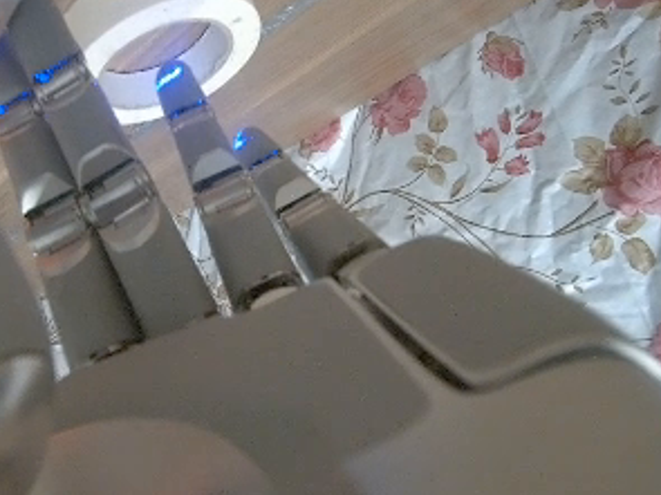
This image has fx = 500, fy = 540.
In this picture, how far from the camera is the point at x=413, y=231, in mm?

about 562 mm

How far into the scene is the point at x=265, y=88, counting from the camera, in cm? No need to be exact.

about 41 cm

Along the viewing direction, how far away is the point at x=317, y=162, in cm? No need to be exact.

about 61 cm

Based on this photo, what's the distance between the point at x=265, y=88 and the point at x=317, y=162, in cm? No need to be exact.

about 20 cm

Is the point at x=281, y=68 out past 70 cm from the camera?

no

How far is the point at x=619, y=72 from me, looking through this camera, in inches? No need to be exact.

about 19 in

